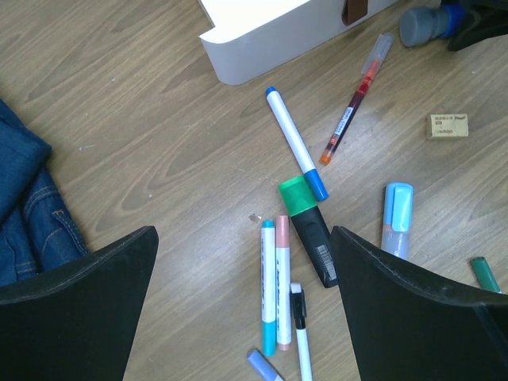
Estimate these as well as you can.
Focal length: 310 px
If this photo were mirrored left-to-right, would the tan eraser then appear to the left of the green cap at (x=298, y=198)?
yes
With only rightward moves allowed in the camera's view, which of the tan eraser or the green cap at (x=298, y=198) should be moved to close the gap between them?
the green cap
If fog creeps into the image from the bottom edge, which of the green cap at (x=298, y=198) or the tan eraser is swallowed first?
the green cap
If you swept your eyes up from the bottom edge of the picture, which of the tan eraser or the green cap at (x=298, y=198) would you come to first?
the green cap
